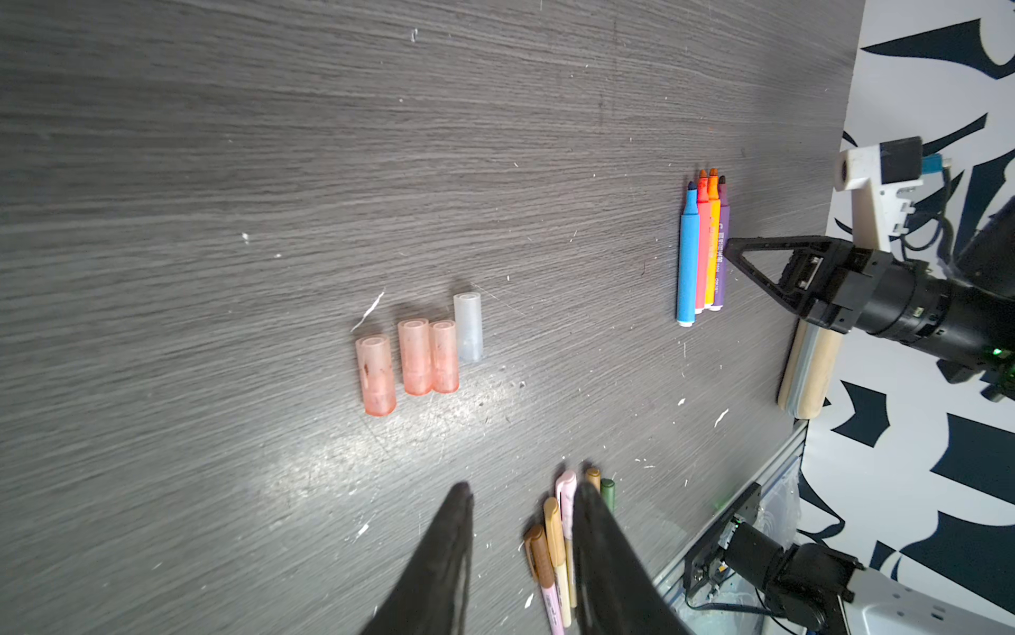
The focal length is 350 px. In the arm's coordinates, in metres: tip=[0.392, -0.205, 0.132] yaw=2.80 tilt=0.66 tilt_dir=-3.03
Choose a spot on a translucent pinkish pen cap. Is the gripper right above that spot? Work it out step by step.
Translucent pinkish pen cap: at (375, 345)
Where the gripper would land: (396, 378)
Offset right in the picture ≈ -0.009 m
Offset up in the picture ≈ 0.017 m
Picture right, in the arm's axes = (cos(yaw), sin(yaw)) = (cos(2.80), sin(2.80)) = (-0.942, 0.335)
Picture up, in the arm's axes = (-sin(yaw), cos(yaw)) = (-0.335, -0.942)
Move = offset right · picture right + offset up · picture up = -0.009 · (-0.942, 0.335) + 0.017 · (-0.335, -0.942) = (0.003, -0.019) m
New position = tip + move = (0.392, -0.205) + (0.003, -0.019) = (0.395, -0.224) m
Length of the move = √(0.003² + (-0.019)²) = 0.019 m
Lined up (within 0.02 m)? 0.019 < 0.02, so yes
